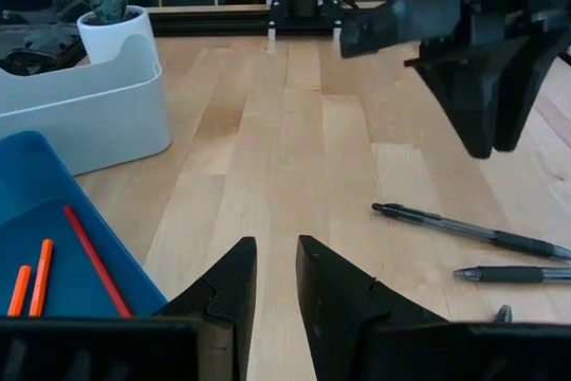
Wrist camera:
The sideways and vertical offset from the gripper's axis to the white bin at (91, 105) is 14.4 centimetres left and 2.7 centimetres up.
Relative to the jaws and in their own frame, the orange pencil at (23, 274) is 17.2 centimetres left, 8.3 centimetres down and 11.4 centimetres forward.
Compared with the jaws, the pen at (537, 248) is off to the right.
